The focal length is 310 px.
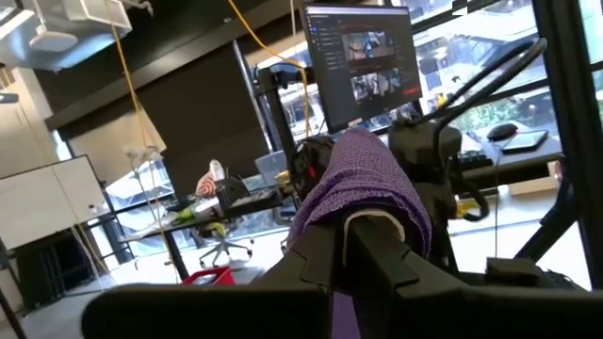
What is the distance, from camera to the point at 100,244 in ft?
13.051

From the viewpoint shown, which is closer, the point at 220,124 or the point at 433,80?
the point at 433,80

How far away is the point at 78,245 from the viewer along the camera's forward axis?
392.3 cm

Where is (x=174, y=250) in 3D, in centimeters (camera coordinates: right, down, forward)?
(-120.9, 73.2, 283.4)

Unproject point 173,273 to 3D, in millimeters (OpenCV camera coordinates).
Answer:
(-1449, 1122, 3369)

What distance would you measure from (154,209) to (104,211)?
773 mm

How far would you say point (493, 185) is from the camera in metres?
0.763

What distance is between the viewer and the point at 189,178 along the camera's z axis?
359.3 cm

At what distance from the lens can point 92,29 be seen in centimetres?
295.1

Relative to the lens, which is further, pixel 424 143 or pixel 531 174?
pixel 531 174

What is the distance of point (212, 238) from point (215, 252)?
17.4 cm

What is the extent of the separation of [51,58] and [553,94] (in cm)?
426.9

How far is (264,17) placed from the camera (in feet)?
9.975

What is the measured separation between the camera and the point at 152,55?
3.433 meters

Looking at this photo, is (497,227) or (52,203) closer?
(497,227)

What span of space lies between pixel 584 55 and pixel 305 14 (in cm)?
61.2

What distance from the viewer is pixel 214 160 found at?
3.483 meters

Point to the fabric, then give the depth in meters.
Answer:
[363, 188], 0.099 meters
